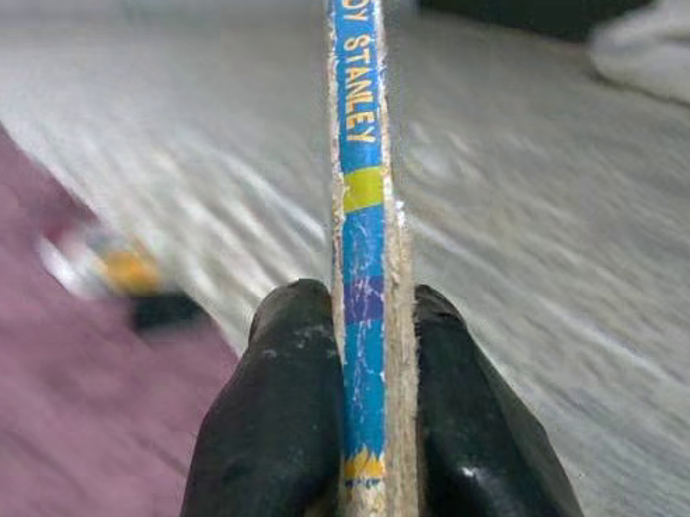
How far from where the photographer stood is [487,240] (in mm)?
493

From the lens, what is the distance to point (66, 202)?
1.674ft

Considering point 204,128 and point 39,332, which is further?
point 204,128

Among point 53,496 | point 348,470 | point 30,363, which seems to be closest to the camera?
point 348,470

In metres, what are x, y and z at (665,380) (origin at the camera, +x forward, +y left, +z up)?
(0.346, -0.189, -0.072)

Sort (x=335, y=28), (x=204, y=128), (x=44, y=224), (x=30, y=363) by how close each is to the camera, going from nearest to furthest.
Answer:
(x=335, y=28) < (x=30, y=363) < (x=44, y=224) < (x=204, y=128)

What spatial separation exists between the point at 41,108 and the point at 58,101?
37 mm

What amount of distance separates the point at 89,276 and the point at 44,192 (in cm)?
14.4

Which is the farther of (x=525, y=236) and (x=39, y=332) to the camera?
(x=525, y=236)

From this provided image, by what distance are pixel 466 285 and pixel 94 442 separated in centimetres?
28.0

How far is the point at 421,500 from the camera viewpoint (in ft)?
0.20

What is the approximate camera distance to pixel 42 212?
1.402 ft

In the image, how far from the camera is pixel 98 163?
0.59 metres

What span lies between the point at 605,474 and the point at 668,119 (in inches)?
29.83

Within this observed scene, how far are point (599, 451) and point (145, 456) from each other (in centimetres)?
22.2

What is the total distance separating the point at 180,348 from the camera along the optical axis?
0.32 m

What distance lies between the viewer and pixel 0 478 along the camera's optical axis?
218 millimetres

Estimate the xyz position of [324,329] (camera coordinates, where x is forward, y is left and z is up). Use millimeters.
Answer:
(73, 3, -9)

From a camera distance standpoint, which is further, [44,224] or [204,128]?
[204,128]

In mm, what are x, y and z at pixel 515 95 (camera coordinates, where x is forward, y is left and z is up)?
(960, -277, 267)

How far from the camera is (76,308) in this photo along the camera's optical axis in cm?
32.8

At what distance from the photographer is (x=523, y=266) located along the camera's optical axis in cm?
45.7

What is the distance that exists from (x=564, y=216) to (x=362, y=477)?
1.727ft
